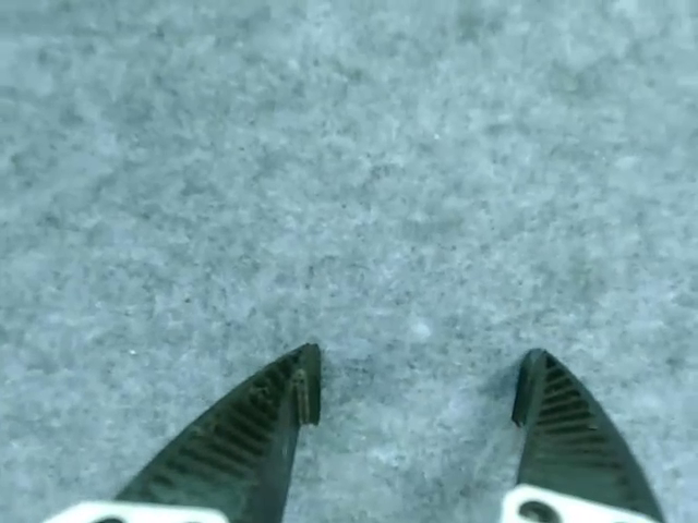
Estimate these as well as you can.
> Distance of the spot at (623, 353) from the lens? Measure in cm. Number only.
12.0
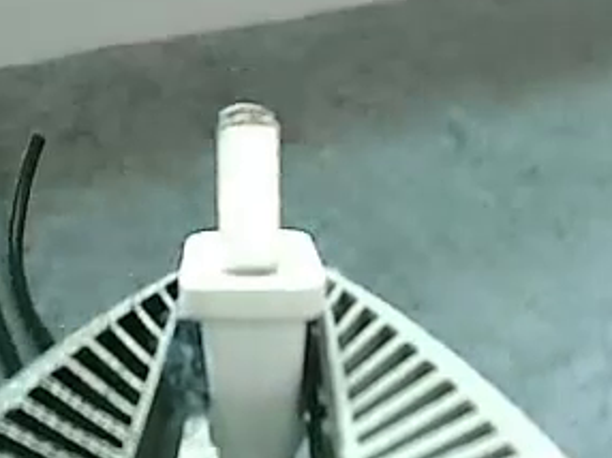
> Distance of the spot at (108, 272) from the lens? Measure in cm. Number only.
34.9
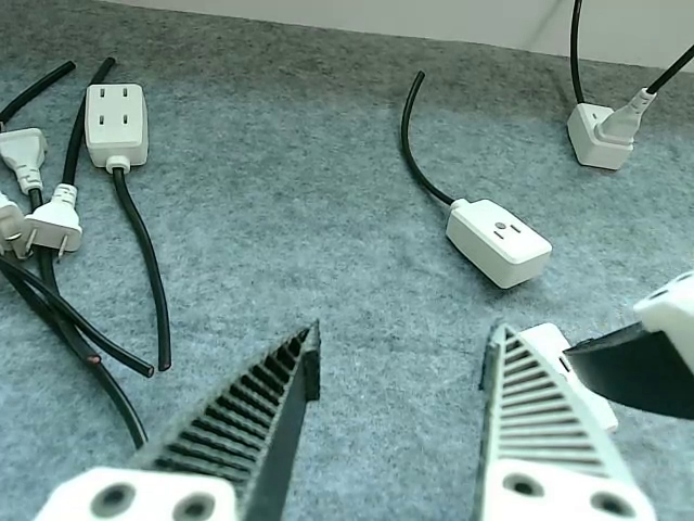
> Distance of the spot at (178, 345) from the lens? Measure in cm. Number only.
20.7
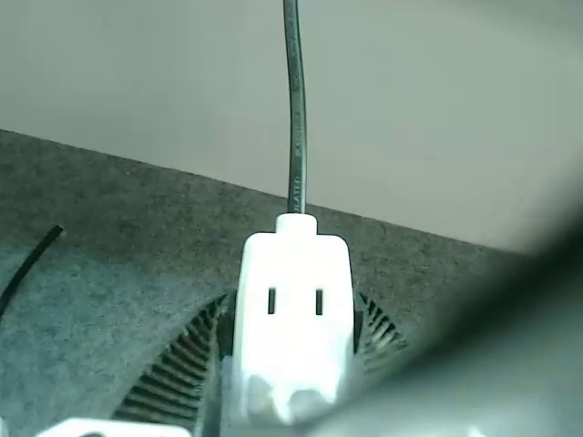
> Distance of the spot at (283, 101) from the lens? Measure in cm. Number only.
31.3
